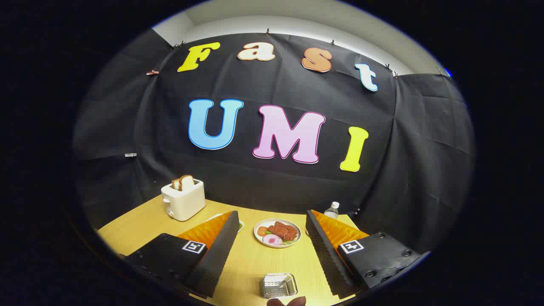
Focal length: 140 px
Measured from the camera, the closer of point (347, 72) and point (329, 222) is point (329, 222).
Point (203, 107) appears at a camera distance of 64 centimeters.
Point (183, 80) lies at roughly 59 centimeters from the camera.
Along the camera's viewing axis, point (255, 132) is 68 centimeters out.
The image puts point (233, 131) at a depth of 68 centimeters.
